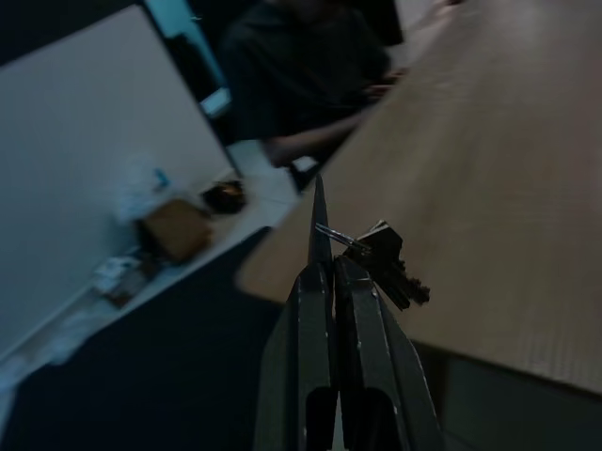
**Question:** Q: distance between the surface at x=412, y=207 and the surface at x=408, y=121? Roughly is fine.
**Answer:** 6 in

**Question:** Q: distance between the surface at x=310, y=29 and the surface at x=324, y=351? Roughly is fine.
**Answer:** 35 in

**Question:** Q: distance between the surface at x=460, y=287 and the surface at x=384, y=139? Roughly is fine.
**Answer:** 8 in

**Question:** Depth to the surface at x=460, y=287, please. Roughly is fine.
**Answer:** 9 in

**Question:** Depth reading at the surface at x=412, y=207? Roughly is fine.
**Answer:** 12 in

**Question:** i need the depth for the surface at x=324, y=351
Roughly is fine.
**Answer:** 3 in

